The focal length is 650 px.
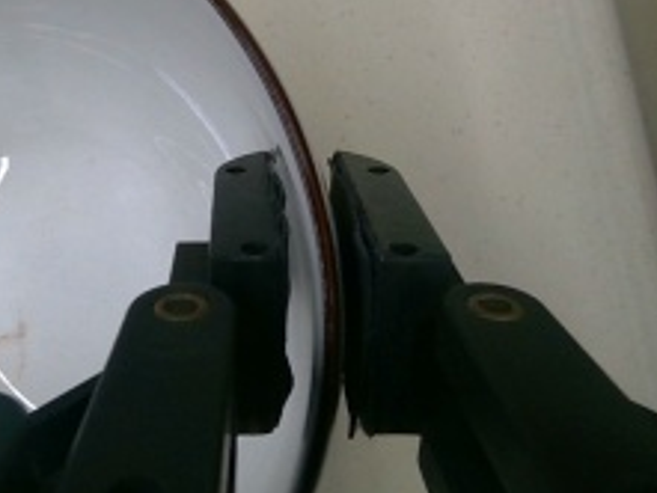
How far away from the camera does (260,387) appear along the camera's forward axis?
0.08m

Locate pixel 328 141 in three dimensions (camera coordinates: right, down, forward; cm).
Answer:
(0.0, -2.3, 13.8)

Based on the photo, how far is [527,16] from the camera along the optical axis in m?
0.14

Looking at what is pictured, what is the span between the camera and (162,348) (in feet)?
0.22

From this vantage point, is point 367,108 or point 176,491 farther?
point 367,108

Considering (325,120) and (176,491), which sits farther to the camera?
(325,120)

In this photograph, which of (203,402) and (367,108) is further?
(367,108)

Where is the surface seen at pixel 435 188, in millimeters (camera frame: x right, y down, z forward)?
(22, -12, 139)

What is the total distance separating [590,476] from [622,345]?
0.09 metres

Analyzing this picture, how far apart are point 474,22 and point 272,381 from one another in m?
0.09

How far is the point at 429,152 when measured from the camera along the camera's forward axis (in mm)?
139

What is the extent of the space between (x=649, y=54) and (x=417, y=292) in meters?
0.09

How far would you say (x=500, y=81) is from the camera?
0.14 m

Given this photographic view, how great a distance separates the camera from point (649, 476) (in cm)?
5.5

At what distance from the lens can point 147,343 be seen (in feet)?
0.22

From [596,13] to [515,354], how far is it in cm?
9.8

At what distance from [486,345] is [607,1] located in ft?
0.33

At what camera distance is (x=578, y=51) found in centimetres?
13.8

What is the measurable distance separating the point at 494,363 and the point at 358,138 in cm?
8.1

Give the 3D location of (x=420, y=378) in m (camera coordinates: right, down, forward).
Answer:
(0.011, 0.016, 0.082)

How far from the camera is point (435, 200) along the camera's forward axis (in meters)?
0.14
